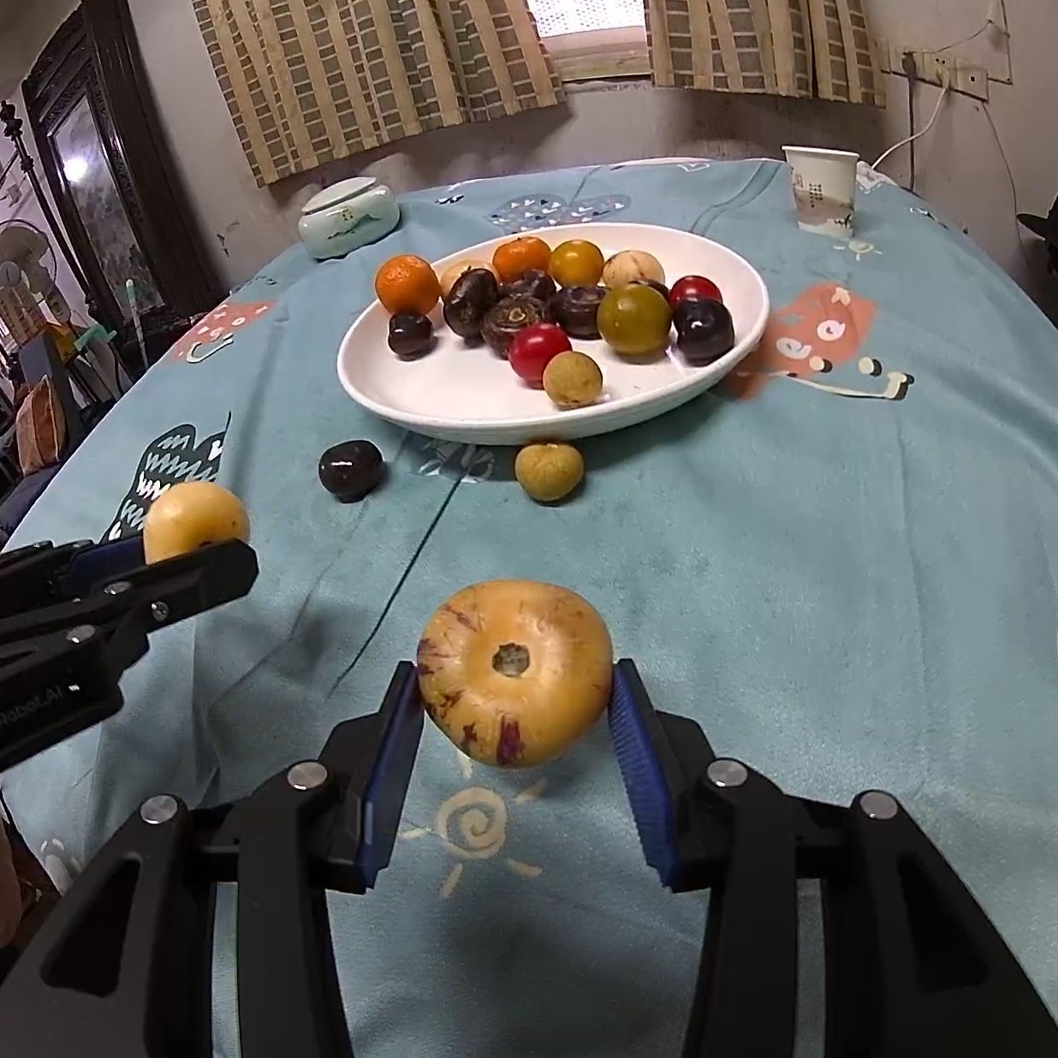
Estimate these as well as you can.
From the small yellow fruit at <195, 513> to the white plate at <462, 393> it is seven inches.
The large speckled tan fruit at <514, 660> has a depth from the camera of four inches.
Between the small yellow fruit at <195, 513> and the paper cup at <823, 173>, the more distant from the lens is the paper cup.
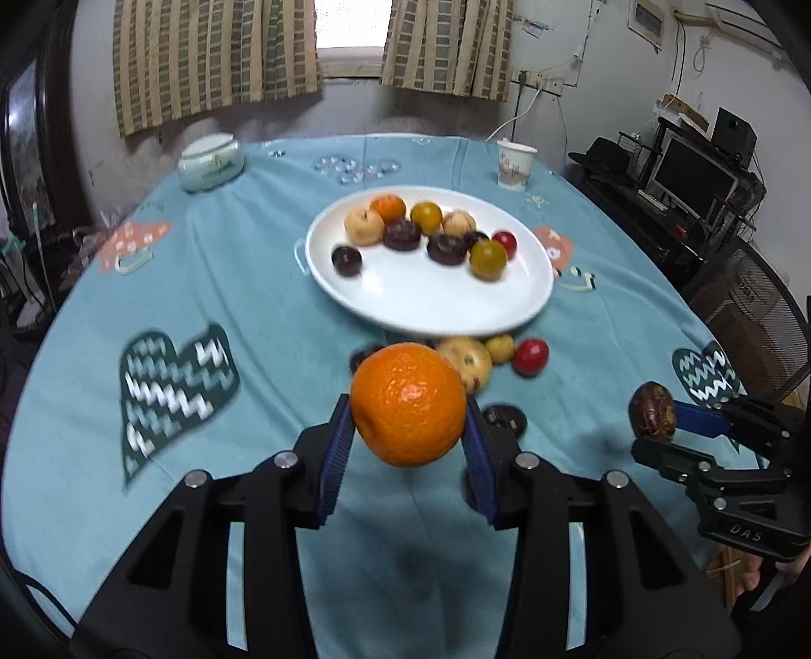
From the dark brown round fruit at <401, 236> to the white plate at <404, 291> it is three inches.
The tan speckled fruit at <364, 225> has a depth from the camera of thirteen inches.
